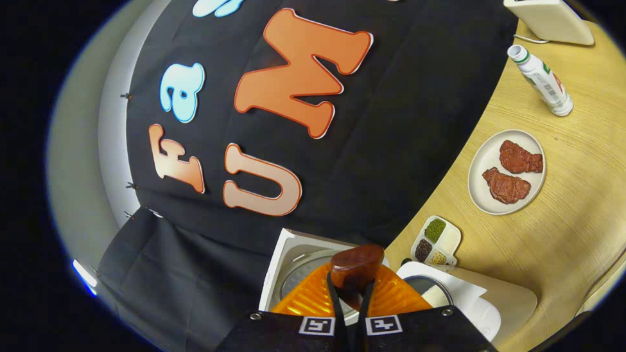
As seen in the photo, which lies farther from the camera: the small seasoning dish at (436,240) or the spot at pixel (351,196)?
the spot at pixel (351,196)
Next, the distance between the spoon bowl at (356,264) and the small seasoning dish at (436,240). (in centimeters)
50.0 centimeters
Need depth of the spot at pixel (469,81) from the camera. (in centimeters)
42.0 centimeters
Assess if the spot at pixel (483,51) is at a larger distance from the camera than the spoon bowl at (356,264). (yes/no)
yes
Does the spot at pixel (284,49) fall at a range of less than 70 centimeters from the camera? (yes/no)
yes
